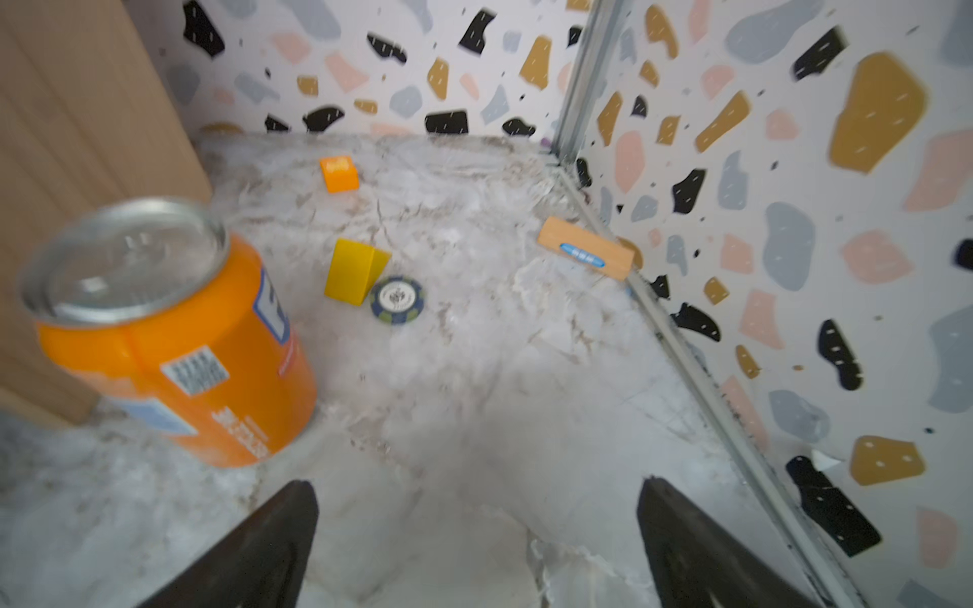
Sideways, where's the chip seen at (397, 298) compared to the fingertips (inches)? Format: JSON Use signs: + is left. Answer: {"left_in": 2.5}
To get the tool pointing straight at the orange can seen at (150, 296), which way do I go and by how much (inches)? Format: JSON Positive means left and down. Answer: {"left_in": 4.1, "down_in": -1.7}
How far is the orange can seen at (150, 296) beyond where the jaws currently end, along the gripper axis (inches)? Format: JSON Answer: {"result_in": 1.2}
How far must the end effector move forward until its tips are level with the chip seen at (397, 298) (inches)? Format: JSON Answer: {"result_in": 6.6}
